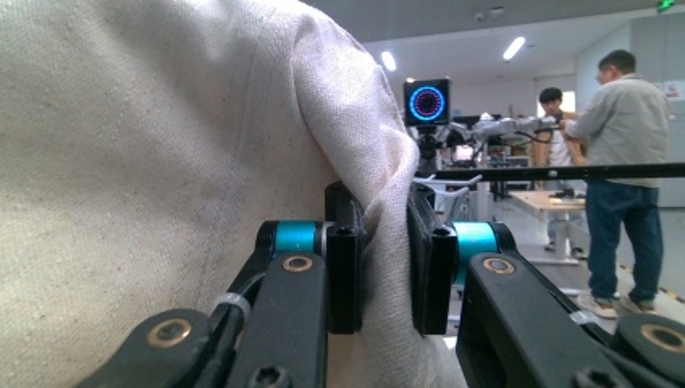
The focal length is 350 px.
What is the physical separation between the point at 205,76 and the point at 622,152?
2473 mm

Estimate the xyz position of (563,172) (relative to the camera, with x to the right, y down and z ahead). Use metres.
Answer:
(0.636, -0.063, 1.006)

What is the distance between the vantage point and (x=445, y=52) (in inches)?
229.64

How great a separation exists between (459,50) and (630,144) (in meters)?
4.407

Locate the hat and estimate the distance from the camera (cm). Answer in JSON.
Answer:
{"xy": [160, 162], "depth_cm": 14.0}

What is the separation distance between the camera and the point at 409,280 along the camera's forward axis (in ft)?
0.289

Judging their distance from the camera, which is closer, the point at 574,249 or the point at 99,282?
the point at 99,282

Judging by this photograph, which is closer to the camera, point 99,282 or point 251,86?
point 99,282

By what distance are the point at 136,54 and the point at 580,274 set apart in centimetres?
354.2

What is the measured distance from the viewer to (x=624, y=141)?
1.966 m

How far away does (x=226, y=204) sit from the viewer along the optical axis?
0.146 m

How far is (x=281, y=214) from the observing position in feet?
0.480

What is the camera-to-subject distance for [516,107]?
6000 millimetres

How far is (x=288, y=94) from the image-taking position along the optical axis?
134 millimetres

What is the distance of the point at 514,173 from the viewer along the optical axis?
104.1 centimetres

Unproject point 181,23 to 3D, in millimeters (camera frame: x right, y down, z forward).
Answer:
(-68, -73, 148)

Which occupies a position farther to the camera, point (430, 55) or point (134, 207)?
point (430, 55)

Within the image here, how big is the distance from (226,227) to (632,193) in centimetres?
261.2
